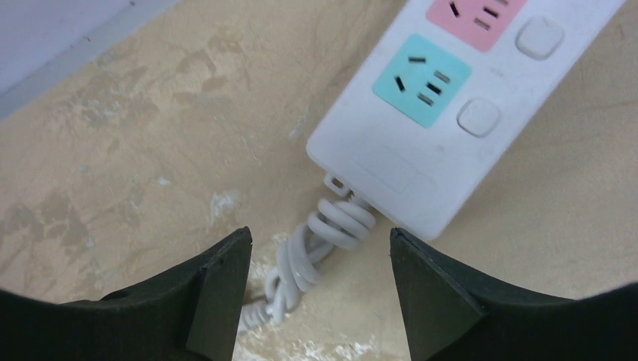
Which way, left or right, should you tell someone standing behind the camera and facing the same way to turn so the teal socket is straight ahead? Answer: right
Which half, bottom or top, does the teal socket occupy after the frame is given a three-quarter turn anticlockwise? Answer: bottom
